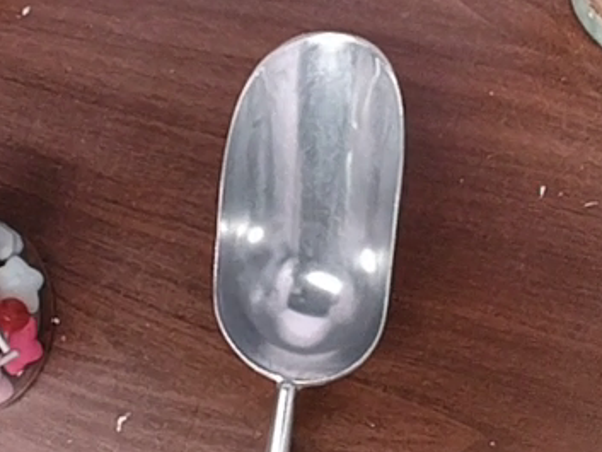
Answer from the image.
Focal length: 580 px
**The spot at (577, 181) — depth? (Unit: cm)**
about 23.3cm

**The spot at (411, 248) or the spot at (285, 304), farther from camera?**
the spot at (411, 248)

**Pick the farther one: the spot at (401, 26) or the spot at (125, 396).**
the spot at (401, 26)

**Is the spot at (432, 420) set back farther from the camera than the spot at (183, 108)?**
no

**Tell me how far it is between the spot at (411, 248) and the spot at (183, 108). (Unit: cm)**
about 11.4cm

